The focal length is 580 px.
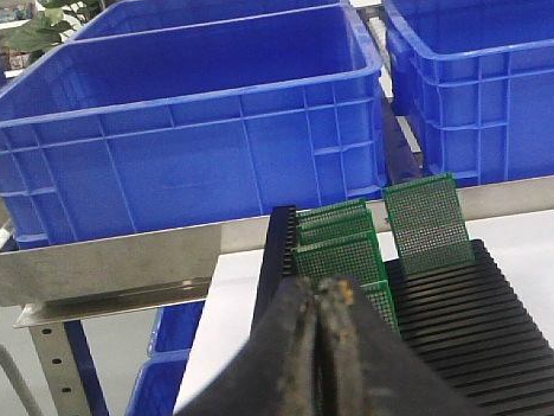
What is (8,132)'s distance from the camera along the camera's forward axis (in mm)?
576

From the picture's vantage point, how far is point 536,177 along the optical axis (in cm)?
60.5

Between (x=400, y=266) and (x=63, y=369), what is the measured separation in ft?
1.863

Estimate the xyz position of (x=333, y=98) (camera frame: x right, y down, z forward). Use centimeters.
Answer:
(5.5, -10.6, 56.0)

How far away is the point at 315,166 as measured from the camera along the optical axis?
0.600m

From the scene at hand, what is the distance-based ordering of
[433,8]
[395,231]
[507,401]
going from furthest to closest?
[433,8] → [395,231] → [507,401]

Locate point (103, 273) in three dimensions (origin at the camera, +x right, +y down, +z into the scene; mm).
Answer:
(-189, 71, 656)

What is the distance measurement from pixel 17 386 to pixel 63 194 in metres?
1.060

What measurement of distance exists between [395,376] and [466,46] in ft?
2.738

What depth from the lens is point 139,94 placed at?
872 mm

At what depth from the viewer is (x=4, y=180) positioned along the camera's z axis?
0.607 metres

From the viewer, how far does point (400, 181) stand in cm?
63.7

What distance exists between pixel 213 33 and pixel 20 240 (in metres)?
0.381

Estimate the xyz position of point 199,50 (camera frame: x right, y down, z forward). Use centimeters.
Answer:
(-11.2, -22.8, 84.0)

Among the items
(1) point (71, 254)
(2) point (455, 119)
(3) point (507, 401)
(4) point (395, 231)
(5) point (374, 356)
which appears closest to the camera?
(5) point (374, 356)

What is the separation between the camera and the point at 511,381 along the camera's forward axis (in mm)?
337

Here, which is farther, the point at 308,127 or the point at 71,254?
the point at 71,254

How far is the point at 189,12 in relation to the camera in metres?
1.116

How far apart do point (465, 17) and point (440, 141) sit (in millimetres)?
316

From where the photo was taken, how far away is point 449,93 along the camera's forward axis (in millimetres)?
560

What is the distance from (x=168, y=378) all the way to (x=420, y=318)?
28.70 inches

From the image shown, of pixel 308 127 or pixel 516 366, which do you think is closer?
pixel 516 366
